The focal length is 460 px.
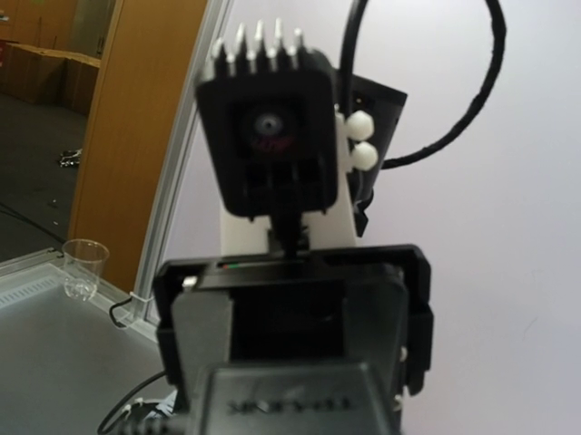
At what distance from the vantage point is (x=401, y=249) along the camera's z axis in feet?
0.538

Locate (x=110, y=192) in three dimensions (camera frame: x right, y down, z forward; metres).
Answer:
(-0.547, -0.079, 1.390)

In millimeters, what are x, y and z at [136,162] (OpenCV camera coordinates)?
(-440, -163, 1325)

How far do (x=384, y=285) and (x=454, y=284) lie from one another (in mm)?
558

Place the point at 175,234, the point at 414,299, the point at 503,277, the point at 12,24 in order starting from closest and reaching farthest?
the point at 414,299 < the point at 503,277 < the point at 175,234 < the point at 12,24

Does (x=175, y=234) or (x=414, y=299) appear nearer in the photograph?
(x=414, y=299)

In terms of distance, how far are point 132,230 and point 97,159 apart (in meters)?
0.254

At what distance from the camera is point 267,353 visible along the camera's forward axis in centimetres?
15.2

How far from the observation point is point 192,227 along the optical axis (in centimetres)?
81.1

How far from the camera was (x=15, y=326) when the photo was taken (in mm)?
697

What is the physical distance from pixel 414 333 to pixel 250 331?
0.203 feet

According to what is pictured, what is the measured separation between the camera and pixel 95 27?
4.459 m

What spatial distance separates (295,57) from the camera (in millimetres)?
107

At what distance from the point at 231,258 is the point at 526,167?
55.2 centimetres

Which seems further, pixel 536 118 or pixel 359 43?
pixel 359 43

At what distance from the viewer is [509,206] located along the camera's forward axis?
60.4 centimetres

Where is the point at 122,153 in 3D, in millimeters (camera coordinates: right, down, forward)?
(-493, -193, 1344)

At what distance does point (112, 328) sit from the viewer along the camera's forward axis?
791 mm

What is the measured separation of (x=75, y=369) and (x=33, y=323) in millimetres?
134

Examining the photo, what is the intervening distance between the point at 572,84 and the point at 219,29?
543 mm

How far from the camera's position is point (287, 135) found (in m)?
0.119

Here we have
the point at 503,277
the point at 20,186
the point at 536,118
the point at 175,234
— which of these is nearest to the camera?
the point at 536,118

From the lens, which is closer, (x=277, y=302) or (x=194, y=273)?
(x=277, y=302)
